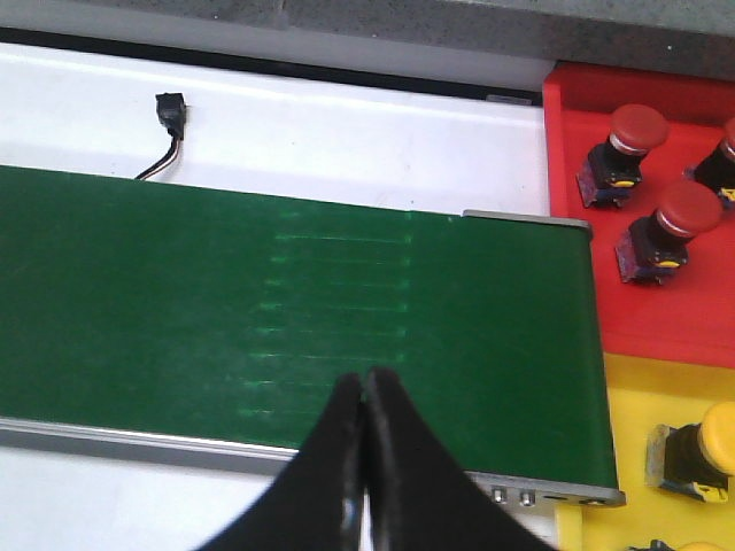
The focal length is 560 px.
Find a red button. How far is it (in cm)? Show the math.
Position in the image: (639, 126)
Edges: (611, 123), (668, 130)
Apparent span = sqrt((668 - 611)^2 + (130 - 123)^2) = 57 px
True span: about 3.6 cm
Depth = focal length * true span / apparent span = 560 * 3.6 / 57 = 35.4 cm
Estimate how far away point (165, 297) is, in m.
0.306
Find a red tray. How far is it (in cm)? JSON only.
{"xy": [680, 320], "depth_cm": 38.5}
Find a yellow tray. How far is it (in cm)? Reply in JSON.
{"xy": [651, 393], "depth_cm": 35.9}
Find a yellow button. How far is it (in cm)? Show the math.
Position in the image: (718, 424)
Edges: (717, 404), (717, 467)
Apparent span = 467 - 404 = 63 px
True span: about 3.0 cm
Depth = focal length * true span / apparent span = 560 * 3.0 / 63 = 26.7 cm
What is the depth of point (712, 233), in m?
0.422
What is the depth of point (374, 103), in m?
0.478
